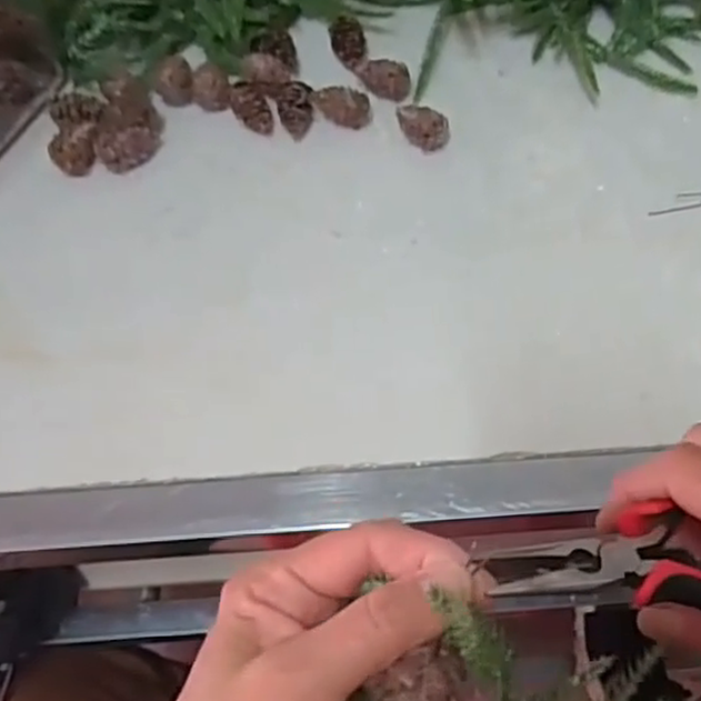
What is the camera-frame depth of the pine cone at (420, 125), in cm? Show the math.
Opposite edges: (400, 128), (449, 128)
True span across the view ≈ 3.0 cm
Span in the image = 449 − 400 = 49 px
Focal length ≈ 800 px
Distance = focal length × true span / span in the image = 800 × 3.0 / 49 = 49.0 cm
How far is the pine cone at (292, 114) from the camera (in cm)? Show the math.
Opposite edges: (292, 81), (298, 140)
True span across the view ≈ 3.7 cm
Span in the image = √((298 − 292)² + (140 − 81)²) = 59 px
Distance = focal length × true span / span in the image = 800 × 3.7 / 59 = 50.2 cm
